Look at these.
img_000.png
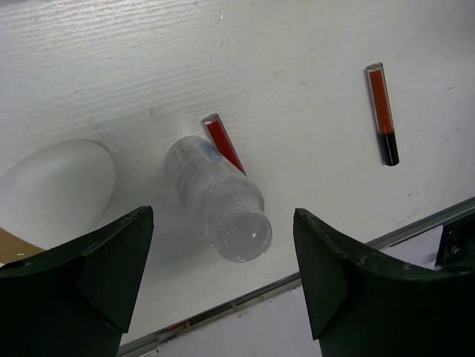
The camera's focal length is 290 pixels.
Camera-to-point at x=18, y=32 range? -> 16.7 centimetres
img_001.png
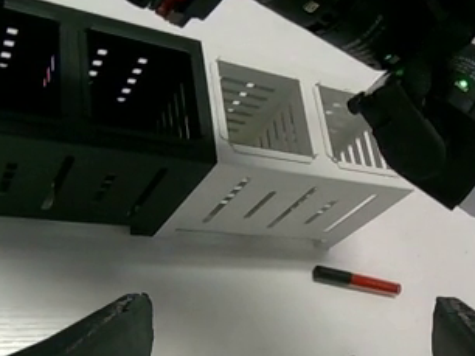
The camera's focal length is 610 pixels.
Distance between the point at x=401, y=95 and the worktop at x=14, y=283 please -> 31.3 centimetres
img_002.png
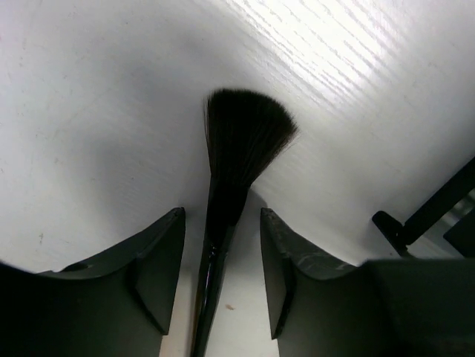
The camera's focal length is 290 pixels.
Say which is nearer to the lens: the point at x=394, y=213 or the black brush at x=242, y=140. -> the black brush at x=242, y=140
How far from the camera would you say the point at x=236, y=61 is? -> 12.0 centimetres
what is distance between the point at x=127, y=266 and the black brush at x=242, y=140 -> 7.7 centimetres
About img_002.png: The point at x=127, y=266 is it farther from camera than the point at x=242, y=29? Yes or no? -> no
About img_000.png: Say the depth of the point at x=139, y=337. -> 27.9 centimetres
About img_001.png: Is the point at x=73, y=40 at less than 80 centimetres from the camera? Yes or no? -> yes
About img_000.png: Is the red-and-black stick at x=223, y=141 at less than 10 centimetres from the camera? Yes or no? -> no
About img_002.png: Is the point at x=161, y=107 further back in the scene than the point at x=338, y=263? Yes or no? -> yes
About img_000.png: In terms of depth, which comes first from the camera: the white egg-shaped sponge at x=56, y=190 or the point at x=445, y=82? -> the white egg-shaped sponge at x=56, y=190
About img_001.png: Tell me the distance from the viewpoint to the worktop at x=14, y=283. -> 46.0 centimetres
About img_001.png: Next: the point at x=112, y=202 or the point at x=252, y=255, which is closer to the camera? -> the point at x=112, y=202
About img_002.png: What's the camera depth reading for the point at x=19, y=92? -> 12.3 centimetres
